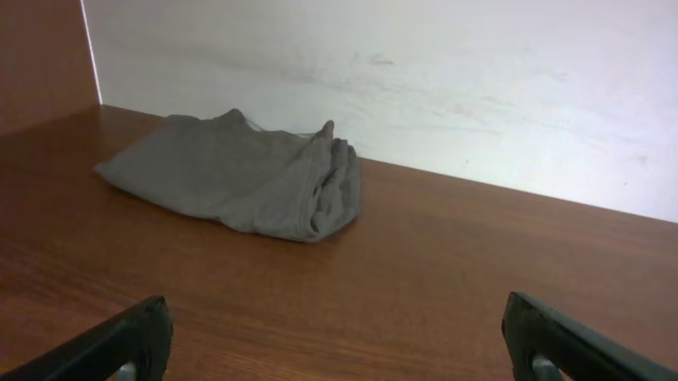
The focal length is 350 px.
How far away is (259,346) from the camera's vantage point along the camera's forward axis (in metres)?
0.28

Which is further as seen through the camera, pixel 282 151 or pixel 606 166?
pixel 606 166

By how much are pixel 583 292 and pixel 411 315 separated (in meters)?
0.23

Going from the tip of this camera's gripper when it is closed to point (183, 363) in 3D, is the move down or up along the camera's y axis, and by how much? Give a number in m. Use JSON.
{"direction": "down", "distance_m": 0.095}

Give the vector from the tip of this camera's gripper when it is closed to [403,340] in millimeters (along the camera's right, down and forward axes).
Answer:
(57, 98, 206)

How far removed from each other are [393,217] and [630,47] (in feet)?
1.39

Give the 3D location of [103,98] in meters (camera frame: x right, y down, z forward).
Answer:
(-0.459, -0.179, 0.661)

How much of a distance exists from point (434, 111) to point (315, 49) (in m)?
0.22

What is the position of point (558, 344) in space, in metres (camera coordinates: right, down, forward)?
(0.047, 0.033, 0.072)

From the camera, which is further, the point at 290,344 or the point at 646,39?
the point at 646,39

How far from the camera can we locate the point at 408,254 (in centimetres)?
40.9

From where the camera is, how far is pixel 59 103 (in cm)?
58.9

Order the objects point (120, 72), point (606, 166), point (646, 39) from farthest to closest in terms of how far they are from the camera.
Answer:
1. point (120, 72)
2. point (606, 166)
3. point (646, 39)

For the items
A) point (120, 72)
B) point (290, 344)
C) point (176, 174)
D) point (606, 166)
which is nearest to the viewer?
point (290, 344)

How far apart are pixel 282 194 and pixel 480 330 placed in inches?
9.97

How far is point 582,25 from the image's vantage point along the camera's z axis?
485 mm

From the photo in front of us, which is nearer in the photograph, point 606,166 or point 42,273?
point 42,273

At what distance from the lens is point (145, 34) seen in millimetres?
590

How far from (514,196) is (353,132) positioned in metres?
0.30

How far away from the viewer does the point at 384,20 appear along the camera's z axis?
20.51 inches

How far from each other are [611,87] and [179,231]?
640 mm

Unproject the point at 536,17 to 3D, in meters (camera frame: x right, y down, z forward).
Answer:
(0.283, -0.250, 0.489)

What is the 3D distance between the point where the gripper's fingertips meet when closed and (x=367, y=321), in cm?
23.6

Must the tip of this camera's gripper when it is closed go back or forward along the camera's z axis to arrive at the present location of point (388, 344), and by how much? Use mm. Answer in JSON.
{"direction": "forward", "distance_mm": 201}

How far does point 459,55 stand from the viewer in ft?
1.73

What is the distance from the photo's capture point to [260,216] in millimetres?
383

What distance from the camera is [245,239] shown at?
388mm
